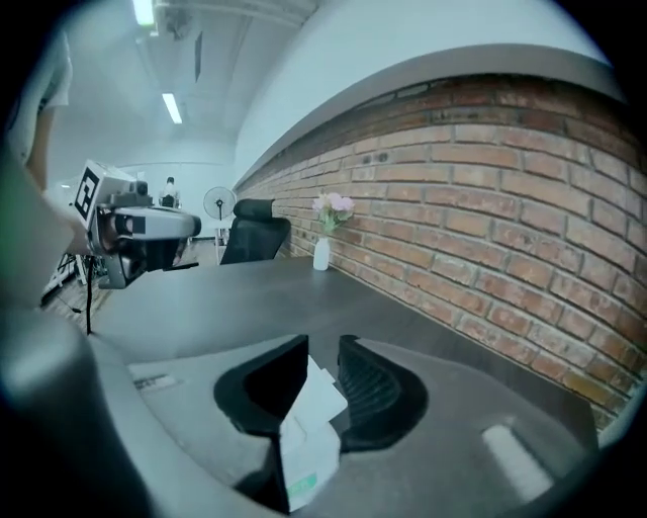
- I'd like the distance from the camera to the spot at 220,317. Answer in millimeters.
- 300 mm
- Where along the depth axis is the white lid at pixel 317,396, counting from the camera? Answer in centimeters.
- 18 cm
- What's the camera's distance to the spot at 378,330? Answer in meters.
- 0.32 m
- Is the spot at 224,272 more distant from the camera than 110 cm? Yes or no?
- No
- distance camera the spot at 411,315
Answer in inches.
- 15 in
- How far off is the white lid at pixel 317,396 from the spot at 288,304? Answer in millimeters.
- 244 mm
